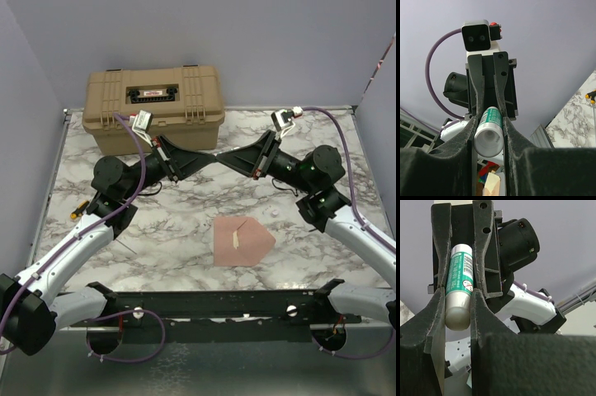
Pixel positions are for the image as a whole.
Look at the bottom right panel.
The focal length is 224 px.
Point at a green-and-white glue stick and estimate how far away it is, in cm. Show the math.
Location: (458, 286)
Endpoints: (445, 287), (473, 287)
Apparent size = 473 - 445 = 28 px
Real size: about 1.9 cm
Depth = focal length * real size / apparent size = 224 * 1.9 / 28 = 15.2 cm
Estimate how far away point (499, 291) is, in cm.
22.2
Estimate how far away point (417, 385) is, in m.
0.061
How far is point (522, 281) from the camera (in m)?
0.814
